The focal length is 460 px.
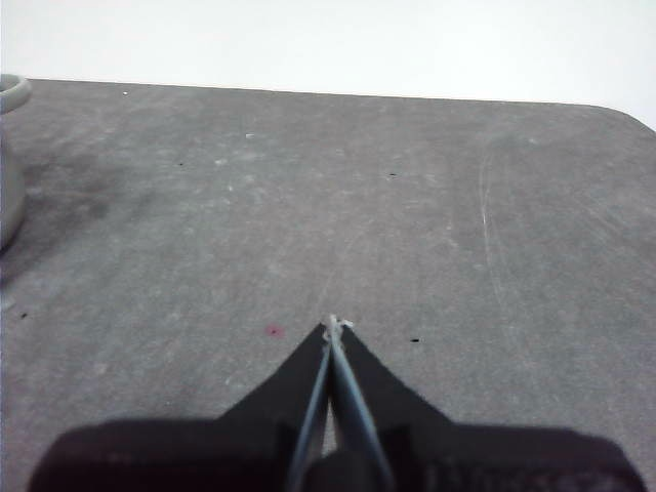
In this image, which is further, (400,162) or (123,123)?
(123,123)

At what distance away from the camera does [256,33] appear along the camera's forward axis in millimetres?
671

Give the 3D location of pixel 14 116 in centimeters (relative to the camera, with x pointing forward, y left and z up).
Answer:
(58.4, 40.6, 16.2)

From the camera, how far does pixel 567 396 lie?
0.26m

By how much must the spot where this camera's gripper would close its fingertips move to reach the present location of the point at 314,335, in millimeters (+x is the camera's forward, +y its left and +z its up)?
(-8, 6, 7)

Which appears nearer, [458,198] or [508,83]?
[458,198]

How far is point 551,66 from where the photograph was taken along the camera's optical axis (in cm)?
67.8

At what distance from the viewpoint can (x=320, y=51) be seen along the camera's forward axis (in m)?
0.68

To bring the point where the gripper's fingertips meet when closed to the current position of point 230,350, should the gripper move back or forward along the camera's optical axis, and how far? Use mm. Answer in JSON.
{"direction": "forward", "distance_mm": 157}

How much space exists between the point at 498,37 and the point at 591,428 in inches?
22.80

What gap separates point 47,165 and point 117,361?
0.988ft

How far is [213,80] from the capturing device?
712 mm

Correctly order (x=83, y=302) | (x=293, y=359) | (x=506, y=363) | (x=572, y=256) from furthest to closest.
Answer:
1. (x=572, y=256)
2. (x=83, y=302)
3. (x=506, y=363)
4. (x=293, y=359)

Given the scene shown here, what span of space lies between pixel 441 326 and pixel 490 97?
20.37 inches

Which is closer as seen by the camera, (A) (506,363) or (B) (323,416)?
(B) (323,416)

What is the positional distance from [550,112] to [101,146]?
0.61 meters

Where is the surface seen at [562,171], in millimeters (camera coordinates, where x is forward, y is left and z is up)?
(513, -250, 81)

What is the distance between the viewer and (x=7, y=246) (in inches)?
13.98

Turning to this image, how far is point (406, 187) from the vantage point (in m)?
0.47

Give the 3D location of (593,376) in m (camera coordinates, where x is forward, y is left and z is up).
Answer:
(0.275, -0.152, -0.078)

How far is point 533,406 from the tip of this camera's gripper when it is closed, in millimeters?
181

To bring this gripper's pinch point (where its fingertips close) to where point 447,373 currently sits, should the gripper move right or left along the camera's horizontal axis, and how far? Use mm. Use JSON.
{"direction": "right", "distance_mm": 64}

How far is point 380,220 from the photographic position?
16.22 inches

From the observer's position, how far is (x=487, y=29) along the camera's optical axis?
2.150 feet

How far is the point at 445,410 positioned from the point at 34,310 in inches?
10.36

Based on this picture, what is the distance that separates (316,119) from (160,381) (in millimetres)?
446

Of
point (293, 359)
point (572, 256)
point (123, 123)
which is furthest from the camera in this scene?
point (123, 123)
